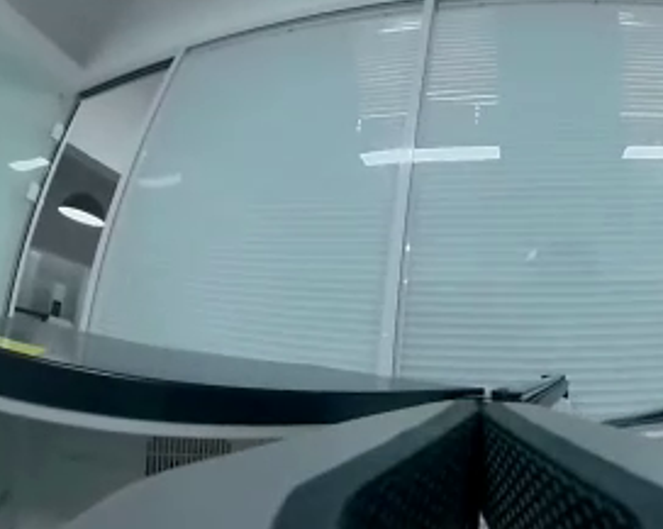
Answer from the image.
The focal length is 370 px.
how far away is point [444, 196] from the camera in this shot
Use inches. Roughly 30.7 inches.
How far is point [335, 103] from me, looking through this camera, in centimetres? Roughly 101.8 centimetres.
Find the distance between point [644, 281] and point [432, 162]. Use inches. Roughly 21.4 inches.
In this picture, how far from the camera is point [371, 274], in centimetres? Roughly 81.6 centimetres.
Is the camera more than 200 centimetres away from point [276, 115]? No.
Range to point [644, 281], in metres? Roughly 0.529 metres.
